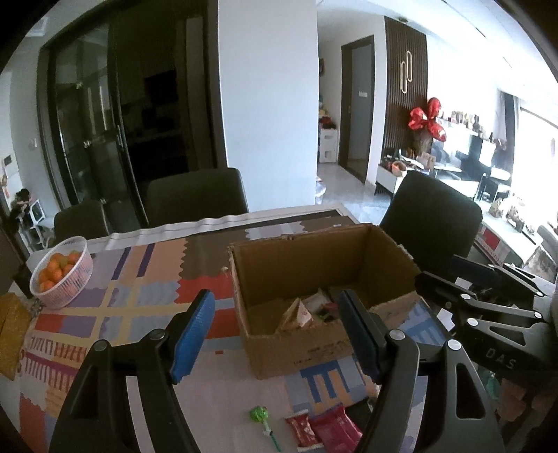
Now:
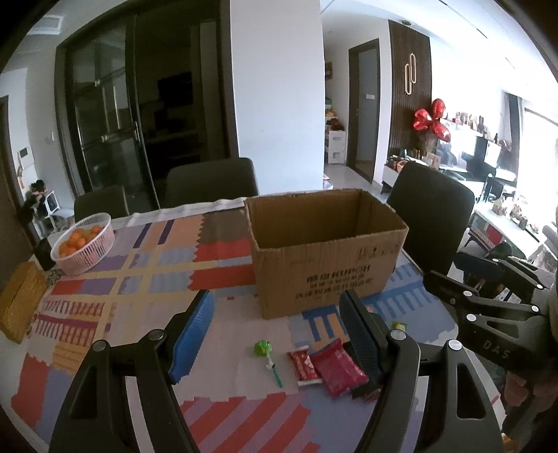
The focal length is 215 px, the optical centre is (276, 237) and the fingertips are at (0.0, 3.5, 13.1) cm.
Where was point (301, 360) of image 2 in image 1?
[301, 428]
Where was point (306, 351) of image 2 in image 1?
[305, 416]
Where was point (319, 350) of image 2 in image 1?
[320, 414]
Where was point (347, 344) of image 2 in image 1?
[350, 406]
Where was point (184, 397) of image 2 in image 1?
out of view
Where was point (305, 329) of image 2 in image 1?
[304, 389]
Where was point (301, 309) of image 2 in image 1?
[299, 366]
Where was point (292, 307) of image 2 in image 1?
[289, 364]
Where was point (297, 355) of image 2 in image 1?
[296, 422]
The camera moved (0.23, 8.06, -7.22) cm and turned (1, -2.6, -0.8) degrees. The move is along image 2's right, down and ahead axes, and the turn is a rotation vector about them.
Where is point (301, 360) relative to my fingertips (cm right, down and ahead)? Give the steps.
Match in image 1: (301, 428)
Lens distortion: too large to triangulate
Depth ~ 25.9 cm
Right of the camera ~ 3.5 cm
Down from the camera ~ 17.1 cm
From the fingertips = (right, down, depth) - fingertips = (3.5, 17.1, 25.9) - (0.0, 3.5, 13.1) = (3.5, 13.6, 12.8) cm
Would closing now pinch that exact spot? no
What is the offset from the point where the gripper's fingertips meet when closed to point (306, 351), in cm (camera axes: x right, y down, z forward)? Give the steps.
Match in image 1: (305, 416)
Lens distortion: too large to triangulate
Depth ~ 27.4 cm
Right of the camera ~ 4.2 cm
Down from the camera ~ 16.3 cm
From the fingertips = (right, down, depth) - fingertips = (4.2, 16.3, 27.4) - (0.0, 3.5, 13.1) = (4.2, 12.8, 14.3) cm
Would closing now pinch that exact spot? no
